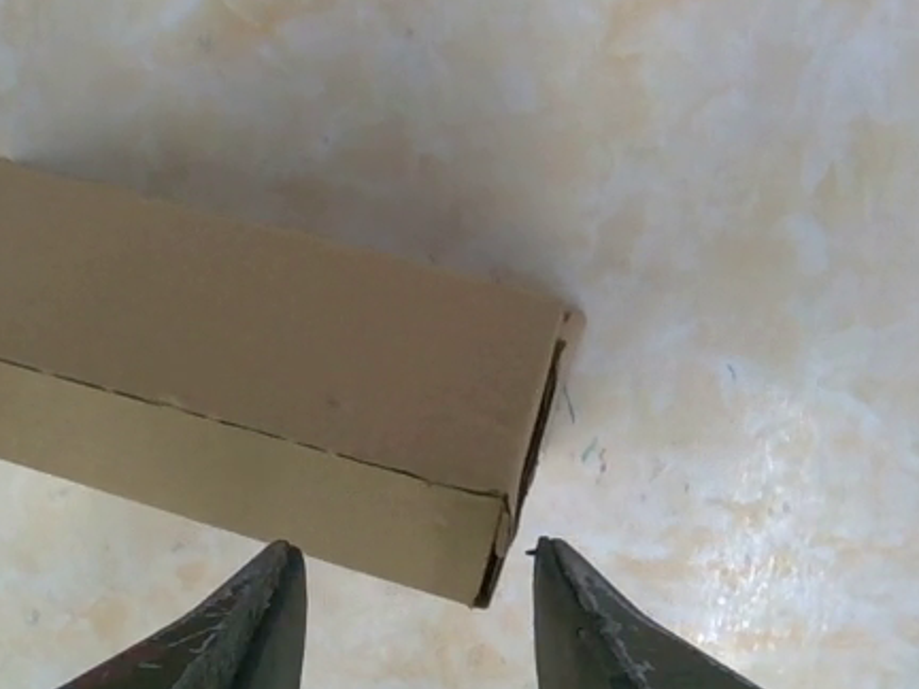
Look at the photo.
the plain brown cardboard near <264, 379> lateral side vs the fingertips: left
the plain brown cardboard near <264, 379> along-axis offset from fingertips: 5 cm
